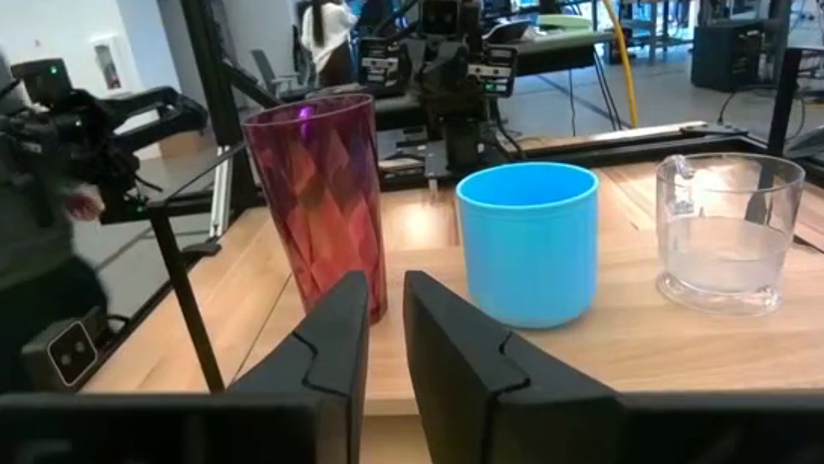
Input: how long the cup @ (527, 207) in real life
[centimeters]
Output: 11.7 cm
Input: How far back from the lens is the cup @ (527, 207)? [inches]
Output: 11.0 in
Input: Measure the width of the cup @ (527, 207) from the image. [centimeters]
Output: 8.0 cm
